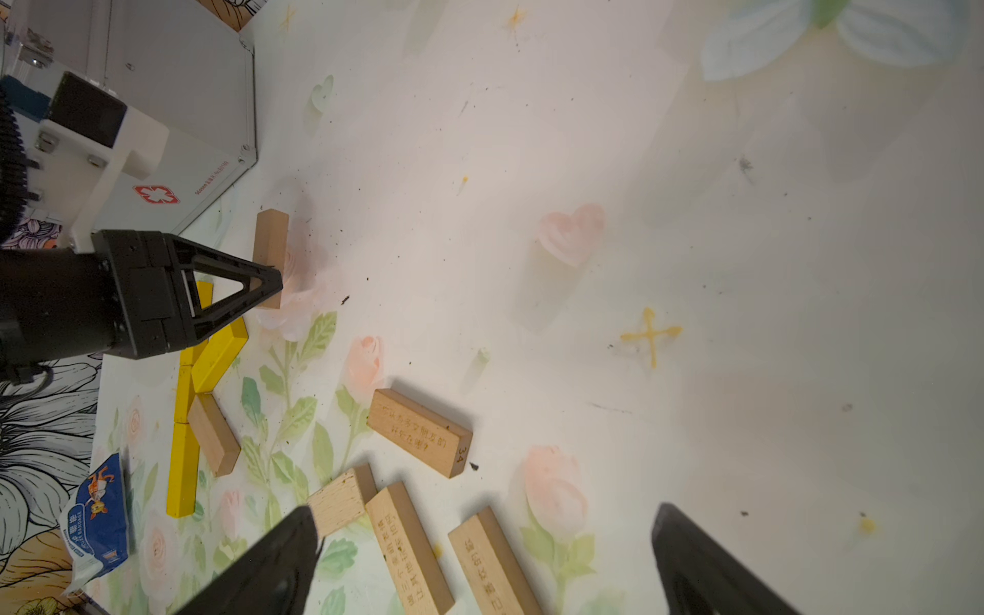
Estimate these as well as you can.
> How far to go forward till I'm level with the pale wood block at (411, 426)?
10.7 centimeters
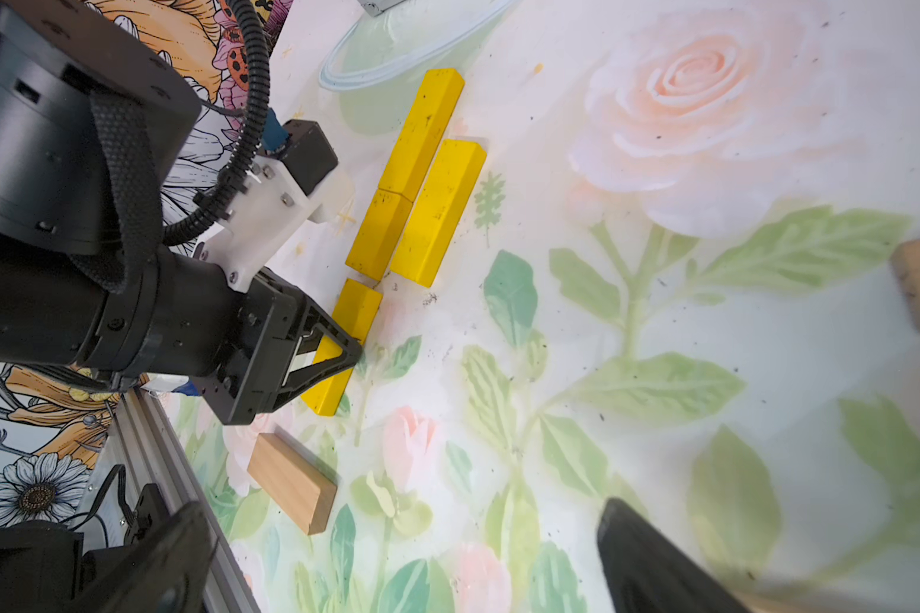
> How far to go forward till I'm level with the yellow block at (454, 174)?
19.7 centimeters
